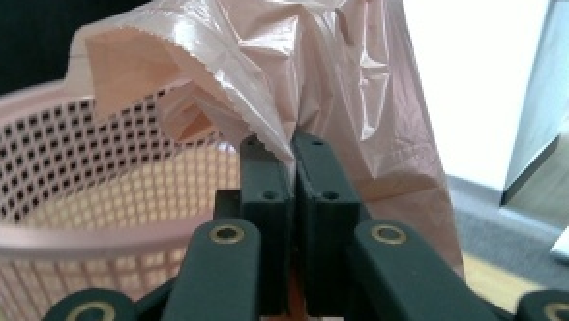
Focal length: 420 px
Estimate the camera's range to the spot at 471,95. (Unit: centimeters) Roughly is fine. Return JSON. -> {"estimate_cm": 172}
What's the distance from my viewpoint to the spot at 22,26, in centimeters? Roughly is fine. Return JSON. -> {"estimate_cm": 110}
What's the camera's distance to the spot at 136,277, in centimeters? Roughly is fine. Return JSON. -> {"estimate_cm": 18}
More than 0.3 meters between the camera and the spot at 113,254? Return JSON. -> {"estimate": false}
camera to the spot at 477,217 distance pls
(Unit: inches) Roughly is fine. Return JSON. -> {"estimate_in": 69}
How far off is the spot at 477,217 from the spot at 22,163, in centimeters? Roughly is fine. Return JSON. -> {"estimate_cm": 173}
